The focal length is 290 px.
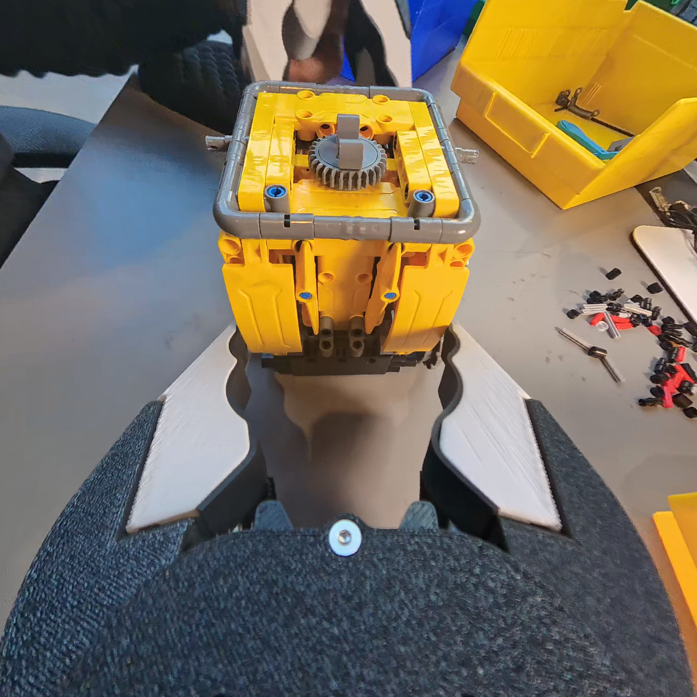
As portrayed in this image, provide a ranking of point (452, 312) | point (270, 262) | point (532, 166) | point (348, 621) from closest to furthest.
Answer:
point (348, 621) < point (270, 262) < point (452, 312) < point (532, 166)

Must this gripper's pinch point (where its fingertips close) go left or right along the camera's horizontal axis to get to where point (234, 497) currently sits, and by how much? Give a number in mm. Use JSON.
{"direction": "left", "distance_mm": 26}

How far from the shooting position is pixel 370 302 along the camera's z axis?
0.12m

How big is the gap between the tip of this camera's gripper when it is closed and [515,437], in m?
0.10

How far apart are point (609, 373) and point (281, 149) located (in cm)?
25.8

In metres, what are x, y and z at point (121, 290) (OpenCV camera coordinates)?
(-0.143, -0.037, 0.184)

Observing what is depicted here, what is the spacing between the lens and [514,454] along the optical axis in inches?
2.78

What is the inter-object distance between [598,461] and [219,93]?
41.8 centimetres

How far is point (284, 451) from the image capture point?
155 millimetres

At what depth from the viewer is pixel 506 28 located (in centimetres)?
31.6

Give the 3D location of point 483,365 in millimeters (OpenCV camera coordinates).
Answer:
(47, 6, 101)

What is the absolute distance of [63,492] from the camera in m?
0.13

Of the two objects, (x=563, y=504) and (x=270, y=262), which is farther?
(x=270, y=262)

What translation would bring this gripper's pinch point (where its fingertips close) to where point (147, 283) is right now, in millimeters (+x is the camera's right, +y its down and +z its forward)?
(-131, -28, 37)

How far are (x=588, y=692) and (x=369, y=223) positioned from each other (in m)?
0.10

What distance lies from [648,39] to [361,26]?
0.47 meters

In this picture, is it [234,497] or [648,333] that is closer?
[234,497]

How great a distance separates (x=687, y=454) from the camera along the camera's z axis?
19.2cm

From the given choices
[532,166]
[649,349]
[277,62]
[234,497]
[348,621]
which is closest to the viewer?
[348,621]

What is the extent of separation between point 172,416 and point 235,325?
0.05 metres

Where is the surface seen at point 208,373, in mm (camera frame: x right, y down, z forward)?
(-46, 8, 96)

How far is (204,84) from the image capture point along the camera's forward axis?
0.886ft

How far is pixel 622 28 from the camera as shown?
1.287 feet

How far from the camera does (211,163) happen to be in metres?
0.26

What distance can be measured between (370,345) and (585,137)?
0.45 meters

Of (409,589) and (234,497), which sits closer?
(409,589)

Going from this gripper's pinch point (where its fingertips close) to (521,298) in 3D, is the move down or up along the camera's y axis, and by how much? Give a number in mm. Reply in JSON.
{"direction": "up", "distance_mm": 26}
